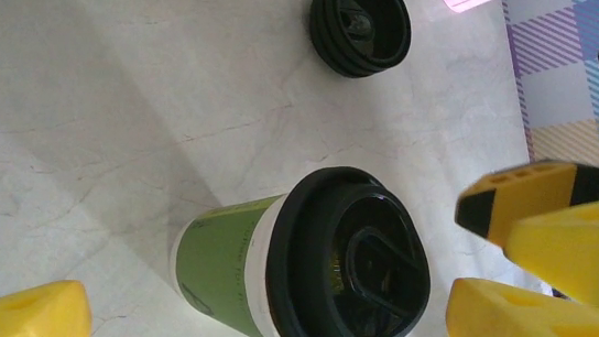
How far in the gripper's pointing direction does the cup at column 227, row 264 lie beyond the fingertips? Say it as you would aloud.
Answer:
three inches
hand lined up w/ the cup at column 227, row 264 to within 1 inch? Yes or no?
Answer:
no
